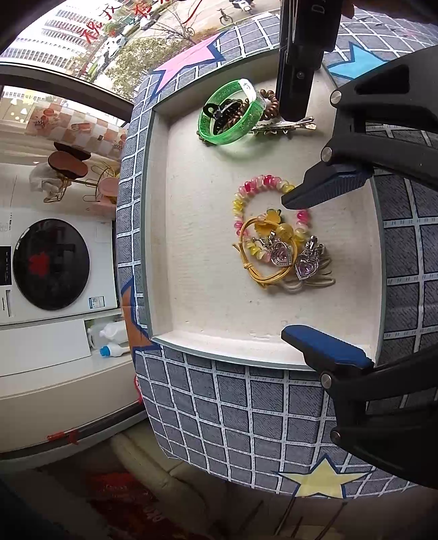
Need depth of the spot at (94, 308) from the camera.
108.9cm
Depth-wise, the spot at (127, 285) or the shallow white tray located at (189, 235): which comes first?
the shallow white tray located at (189, 235)
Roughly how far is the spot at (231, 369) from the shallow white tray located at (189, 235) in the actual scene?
14.2cm
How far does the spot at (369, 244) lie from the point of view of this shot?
12.3cm
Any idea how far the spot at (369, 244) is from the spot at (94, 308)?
132.3cm
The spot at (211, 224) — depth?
19.5cm
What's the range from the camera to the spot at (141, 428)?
87.6cm
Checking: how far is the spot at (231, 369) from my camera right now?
19.4cm
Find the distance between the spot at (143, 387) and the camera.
27.7cm
